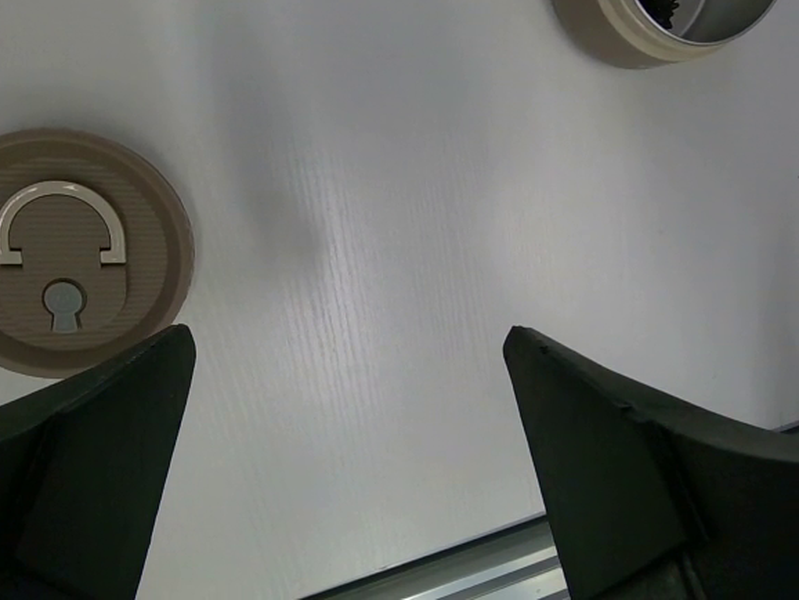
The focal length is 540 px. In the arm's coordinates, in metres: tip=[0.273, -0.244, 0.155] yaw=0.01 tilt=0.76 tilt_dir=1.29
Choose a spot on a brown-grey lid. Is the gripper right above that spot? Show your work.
Brown-grey lid: pixel (55, 253)
Spot straight below the gripper: (284, 271)
Gap right in the picture: about -0.106 m
Gap up in the picture: about 0.013 m
Picture right, in the arm's axes = (cos(yaw), sin(yaw)) = (cos(0.01), sin(0.01)) = (1.000, 0.010)
Picture up, in the arm's axes = (-sin(yaw), cos(yaw)) = (-0.010, 1.000)
Move = gap right * picture right + gap up * picture up = -0.106 * (1.000, 0.010) + 0.013 * (-0.010, 1.000) = (-0.106, 0.012) m
New position = tip + move = (0.273, -0.244) + (-0.106, 0.012) = (0.167, -0.232) m
Length of the move = sqrt((-0.106)^2 + 0.012^2) = 0.107 m
Lined up (within 0.02 m)? 0.107 >= 0.02, so no
